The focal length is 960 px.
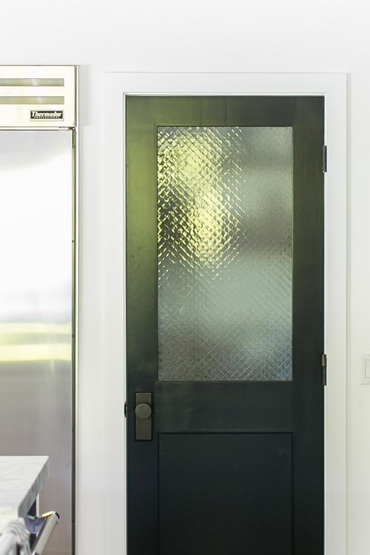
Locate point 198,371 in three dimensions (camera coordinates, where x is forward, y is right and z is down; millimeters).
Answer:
(3604, 52, 346)

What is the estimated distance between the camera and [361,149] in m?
3.54

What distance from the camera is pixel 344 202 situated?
353 centimetres

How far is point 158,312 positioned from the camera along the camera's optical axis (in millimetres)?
3583

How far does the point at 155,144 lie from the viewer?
11.6 ft

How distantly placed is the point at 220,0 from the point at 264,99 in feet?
1.30

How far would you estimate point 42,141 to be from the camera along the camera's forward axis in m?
3.51

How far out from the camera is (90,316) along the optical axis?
142 inches

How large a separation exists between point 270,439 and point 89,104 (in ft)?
4.62

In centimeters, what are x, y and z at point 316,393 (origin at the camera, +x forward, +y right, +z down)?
(359, 49, 43)

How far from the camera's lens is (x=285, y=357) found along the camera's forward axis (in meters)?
3.59

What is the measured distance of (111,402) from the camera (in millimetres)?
3604

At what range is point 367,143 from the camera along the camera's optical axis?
353cm

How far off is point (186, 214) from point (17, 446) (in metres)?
1.05

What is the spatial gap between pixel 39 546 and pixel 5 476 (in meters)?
0.24

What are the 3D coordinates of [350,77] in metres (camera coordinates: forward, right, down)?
(3.51, 0.61, -0.74)

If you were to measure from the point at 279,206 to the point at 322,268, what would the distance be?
0.91ft

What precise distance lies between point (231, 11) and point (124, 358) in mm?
1338
